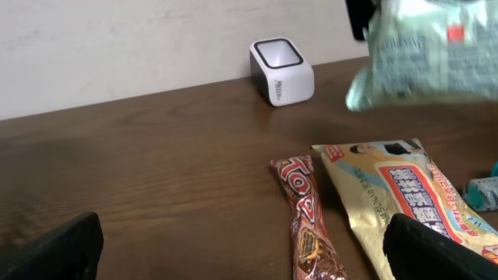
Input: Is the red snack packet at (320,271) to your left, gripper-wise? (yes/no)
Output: No
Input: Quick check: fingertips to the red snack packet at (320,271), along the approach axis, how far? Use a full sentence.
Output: The gripper's remaining advance to be level with the red snack packet at (320,271) is 3.5in.
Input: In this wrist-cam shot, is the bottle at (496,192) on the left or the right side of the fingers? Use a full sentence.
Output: To center on the bottle at (496,192), the arm must translate right.
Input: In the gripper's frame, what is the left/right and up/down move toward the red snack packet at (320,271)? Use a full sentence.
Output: The in-plane displacement from the gripper axis to the red snack packet at (320,271) amounts to 2.5in to the right and 5.3in down.
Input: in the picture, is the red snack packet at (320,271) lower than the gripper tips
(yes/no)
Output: Yes.
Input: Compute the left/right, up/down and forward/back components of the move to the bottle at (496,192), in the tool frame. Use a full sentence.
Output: In the end effector's own frame, reaching the bottle at (496,192) takes a move of 9.9in to the right, 4.4in down and 6.2in forward.
